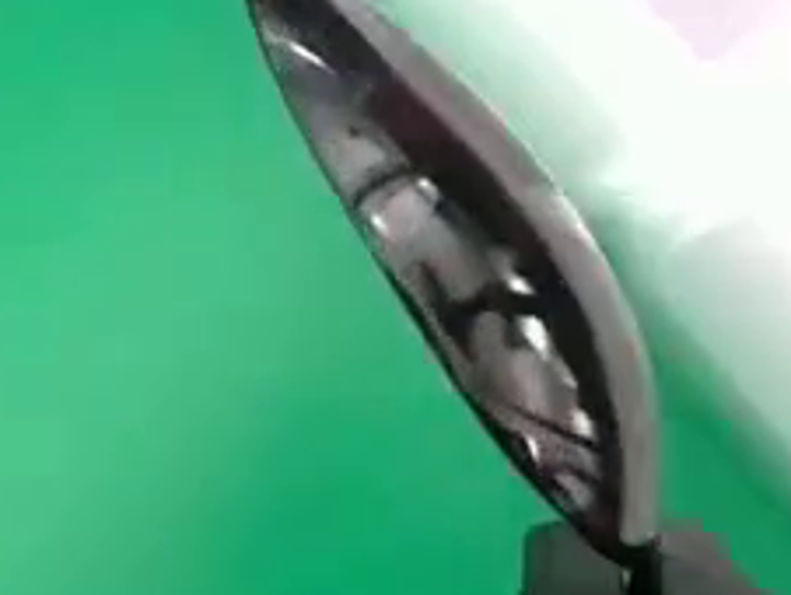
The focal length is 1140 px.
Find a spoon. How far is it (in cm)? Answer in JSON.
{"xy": [446, 271], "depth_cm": 9.3}
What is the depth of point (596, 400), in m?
0.094
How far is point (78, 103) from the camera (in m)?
0.206
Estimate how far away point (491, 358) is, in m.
0.094
